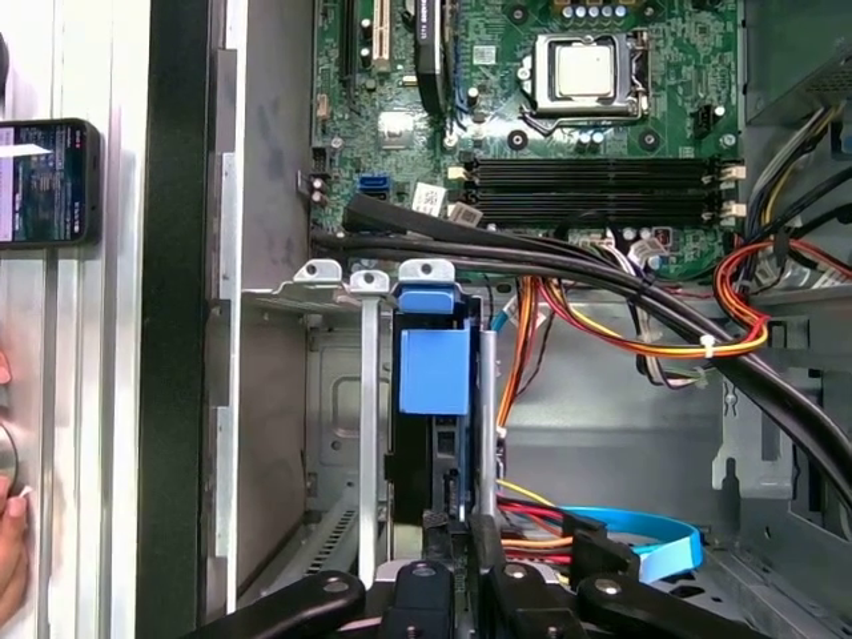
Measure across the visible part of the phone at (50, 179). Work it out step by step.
Real size ≈ 8.0 cm
Opposite edges: (50, 120), (50, 246)
Size in pixels = 246 - 120 = 126 px
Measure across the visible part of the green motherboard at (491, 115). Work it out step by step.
Real size ≈ 24.6 cm
Opposite edges: (314, 115), (738, 115)
Size in pixels = 738 - 314 = 424 px
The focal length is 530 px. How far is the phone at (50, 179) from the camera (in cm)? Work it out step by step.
Depth = focal length · real size / size in pixels = 530 · 8.0 / 126 = 33.7 cm
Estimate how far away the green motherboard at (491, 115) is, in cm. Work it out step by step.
Depth = focal length · real size / size in pixels = 530 · 24.6 / 424 = 30.8 cm
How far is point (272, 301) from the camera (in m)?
0.216
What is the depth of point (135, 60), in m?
0.338
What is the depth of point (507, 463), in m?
0.316
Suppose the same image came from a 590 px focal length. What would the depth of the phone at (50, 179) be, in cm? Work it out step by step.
Depth = focal length · real size / size in pixels = 590 · 8.0 / 126 = 37.5 cm
